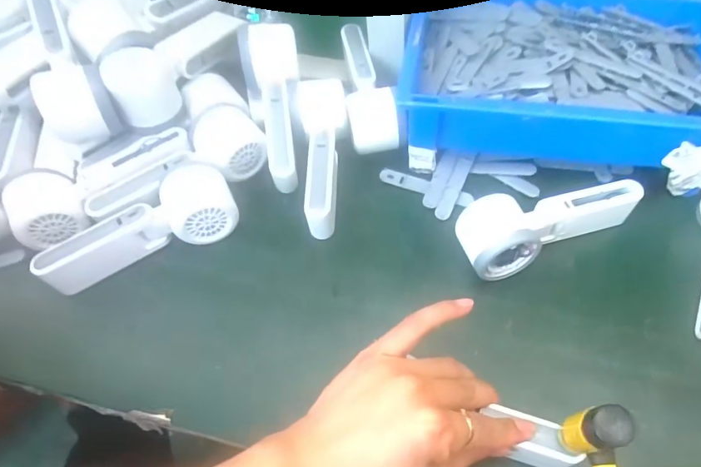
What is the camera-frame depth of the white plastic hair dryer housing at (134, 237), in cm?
42.9
